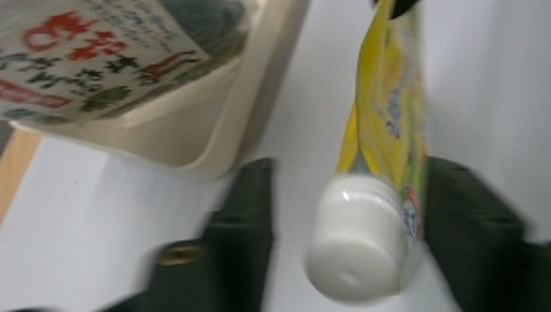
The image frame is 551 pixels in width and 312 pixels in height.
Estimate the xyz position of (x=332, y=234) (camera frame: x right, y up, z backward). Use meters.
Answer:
(0.011, -0.015, -0.074)

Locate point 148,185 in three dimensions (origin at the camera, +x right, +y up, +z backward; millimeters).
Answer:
(-107, -25, -339)

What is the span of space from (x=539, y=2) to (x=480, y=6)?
4.0cm

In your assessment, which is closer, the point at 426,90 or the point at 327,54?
the point at 426,90

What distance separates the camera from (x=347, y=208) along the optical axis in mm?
76

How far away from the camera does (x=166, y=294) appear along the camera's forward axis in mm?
61

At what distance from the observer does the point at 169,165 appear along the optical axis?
0.273m

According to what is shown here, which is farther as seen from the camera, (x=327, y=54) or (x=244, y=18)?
(x=327, y=54)

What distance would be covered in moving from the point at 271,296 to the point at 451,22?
9.67 inches

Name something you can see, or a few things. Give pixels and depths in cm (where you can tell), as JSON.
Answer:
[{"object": "clear printed packet", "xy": [63, 42]}, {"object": "white cap", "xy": [358, 239], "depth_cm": 7.2}]

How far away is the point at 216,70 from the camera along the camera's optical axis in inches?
13.27

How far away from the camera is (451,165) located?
93 mm

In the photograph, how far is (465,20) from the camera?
0.942 ft

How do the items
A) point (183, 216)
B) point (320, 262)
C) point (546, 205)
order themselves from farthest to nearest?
point (183, 216) → point (546, 205) → point (320, 262)

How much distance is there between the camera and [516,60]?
26.5 cm

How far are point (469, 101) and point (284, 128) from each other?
0.456 ft

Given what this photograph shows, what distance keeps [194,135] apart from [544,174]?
26.2cm

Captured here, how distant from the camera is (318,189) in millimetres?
286
